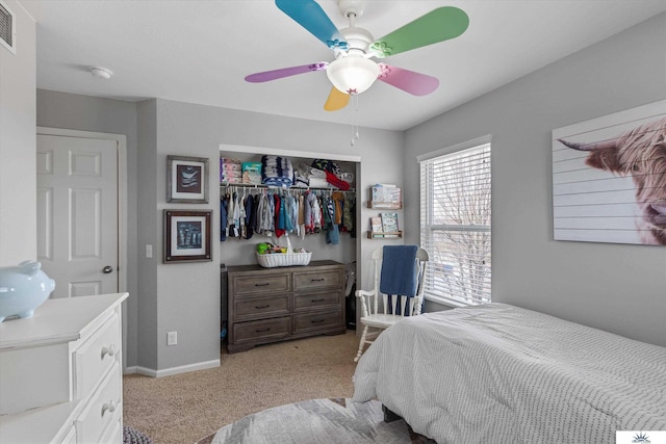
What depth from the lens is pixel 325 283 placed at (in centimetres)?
378

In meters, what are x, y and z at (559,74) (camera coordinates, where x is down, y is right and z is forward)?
(-0.99, 1.51, 2.19)

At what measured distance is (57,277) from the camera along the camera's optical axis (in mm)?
2701

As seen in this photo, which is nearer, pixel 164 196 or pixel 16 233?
pixel 16 233

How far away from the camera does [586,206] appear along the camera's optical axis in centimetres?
204

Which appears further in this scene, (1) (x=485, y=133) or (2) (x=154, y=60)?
(1) (x=485, y=133)

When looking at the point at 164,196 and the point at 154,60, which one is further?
the point at 164,196

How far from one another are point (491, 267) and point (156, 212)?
2.91 m

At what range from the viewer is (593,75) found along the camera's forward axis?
2.01 metres

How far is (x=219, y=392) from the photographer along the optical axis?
2.57 metres

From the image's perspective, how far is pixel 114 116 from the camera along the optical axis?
289cm

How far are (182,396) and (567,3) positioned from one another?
11.4 ft

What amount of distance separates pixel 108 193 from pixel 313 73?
2.06 m

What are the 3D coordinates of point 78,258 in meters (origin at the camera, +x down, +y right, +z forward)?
(0.31, -2.15, 2.77)

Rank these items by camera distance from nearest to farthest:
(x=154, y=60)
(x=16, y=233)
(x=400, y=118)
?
(x=16, y=233) → (x=154, y=60) → (x=400, y=118)

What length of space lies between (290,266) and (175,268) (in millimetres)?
1211

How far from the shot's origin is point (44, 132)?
266cm

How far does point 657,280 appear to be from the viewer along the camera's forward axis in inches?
67.9

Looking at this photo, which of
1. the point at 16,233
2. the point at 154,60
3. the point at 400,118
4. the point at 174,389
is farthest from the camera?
the point at 400,118

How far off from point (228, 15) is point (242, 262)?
106 inches

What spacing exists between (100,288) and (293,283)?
1762 mm

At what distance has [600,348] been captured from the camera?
5.28ft

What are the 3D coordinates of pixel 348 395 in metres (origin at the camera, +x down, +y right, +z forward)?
(1.33, 0.12, 2.50)
